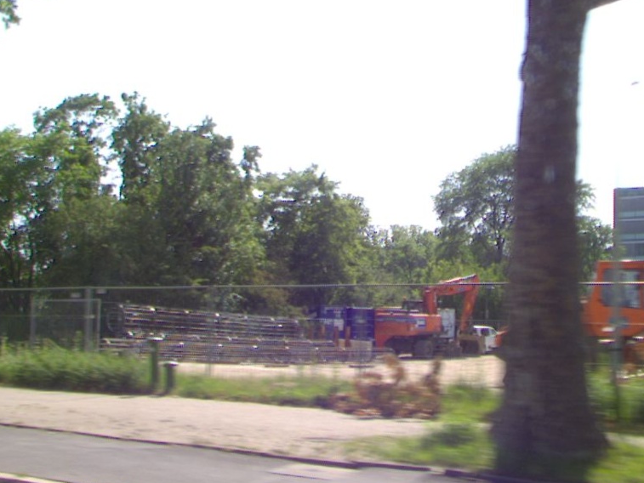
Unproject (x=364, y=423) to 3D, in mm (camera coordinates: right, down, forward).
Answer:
(581, 2370, 11130)

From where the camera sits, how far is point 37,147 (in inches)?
1424

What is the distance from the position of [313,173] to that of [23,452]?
4214 centimetres

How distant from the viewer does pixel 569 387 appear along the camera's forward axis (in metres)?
7.61

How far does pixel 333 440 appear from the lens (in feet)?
31.4

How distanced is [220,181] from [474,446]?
1236 inches

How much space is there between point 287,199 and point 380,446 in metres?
40.2

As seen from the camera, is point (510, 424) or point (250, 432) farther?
point (250, 432)

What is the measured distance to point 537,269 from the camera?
784 cm

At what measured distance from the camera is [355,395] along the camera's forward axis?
1238 centimetres

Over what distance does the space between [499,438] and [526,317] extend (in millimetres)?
1140

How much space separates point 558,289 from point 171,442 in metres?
4.72

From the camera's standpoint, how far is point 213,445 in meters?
9.28

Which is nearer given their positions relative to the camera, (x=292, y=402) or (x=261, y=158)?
(x=292, y=402)

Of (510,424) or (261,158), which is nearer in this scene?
(510,424)

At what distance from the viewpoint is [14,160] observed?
119 feet

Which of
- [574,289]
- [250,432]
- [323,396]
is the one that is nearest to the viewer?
[574,289]

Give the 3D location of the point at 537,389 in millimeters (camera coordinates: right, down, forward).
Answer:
(2025, 1335, 7723)

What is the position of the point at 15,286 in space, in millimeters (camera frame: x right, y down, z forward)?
(-13390, 1935, 36939)

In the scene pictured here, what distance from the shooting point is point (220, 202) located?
123 ft

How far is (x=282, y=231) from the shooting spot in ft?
161

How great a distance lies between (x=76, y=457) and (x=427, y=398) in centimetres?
486

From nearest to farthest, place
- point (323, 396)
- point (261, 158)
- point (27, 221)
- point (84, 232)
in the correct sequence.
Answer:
1. point (323, 396)
2. point (84, 232)
3. point (27, 221)
4. point (261, 158)
